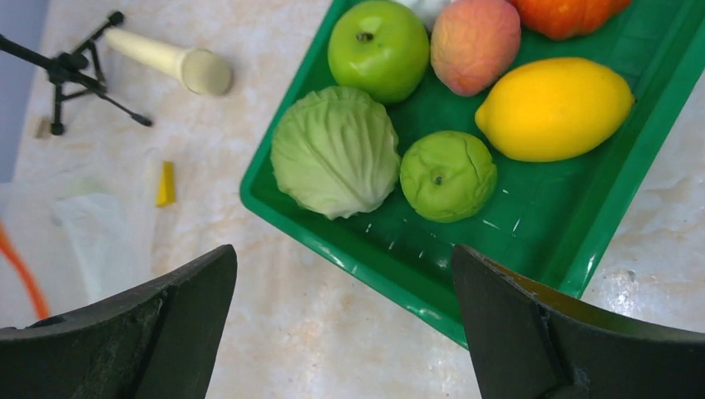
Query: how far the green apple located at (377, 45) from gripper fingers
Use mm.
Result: 171 millimeters
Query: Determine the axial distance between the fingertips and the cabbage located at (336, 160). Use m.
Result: 0.094 meters
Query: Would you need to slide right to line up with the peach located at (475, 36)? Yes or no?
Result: Yes
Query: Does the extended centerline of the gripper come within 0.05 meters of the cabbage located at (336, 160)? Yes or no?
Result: Yes
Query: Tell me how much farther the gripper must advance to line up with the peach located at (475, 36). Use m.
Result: 0.160 meters
